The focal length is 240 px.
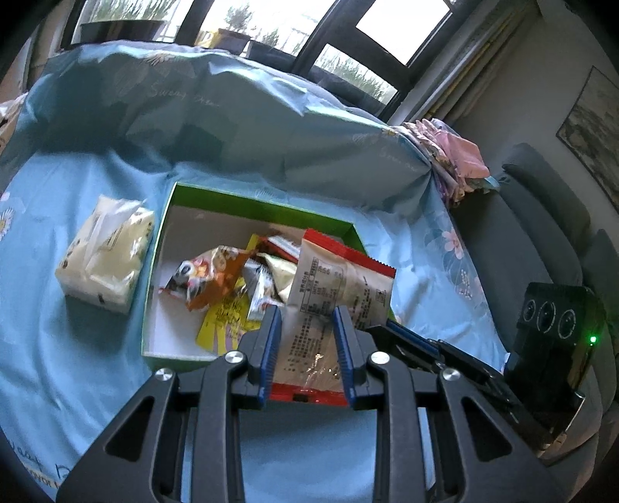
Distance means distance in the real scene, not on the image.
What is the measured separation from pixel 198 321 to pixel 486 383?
271 mm

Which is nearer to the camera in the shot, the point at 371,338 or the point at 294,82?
the point at 371,338

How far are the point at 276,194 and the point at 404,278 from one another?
30.4 cm

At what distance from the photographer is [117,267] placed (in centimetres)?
16.8

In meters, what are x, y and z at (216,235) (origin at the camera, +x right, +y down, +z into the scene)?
(-0.127, -0.024, 0.299)

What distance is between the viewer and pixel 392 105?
4.066ft

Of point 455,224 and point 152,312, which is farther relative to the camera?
point 455,224

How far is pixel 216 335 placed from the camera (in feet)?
0.722

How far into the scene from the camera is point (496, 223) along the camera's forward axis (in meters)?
0.719

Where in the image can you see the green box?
[159,249]

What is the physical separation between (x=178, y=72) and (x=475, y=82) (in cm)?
148.3

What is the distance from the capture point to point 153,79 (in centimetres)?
27.9

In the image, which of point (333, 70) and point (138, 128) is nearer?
point (138, 128)

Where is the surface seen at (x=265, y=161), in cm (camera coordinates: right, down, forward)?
(-9.4, -19.1, 46.6)

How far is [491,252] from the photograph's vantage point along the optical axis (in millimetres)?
706

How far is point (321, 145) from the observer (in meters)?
0.510

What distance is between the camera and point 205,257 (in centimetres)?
23.3

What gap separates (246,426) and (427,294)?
0.458 m

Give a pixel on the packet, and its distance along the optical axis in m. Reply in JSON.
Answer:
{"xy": [341, 286], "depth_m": 0.130}
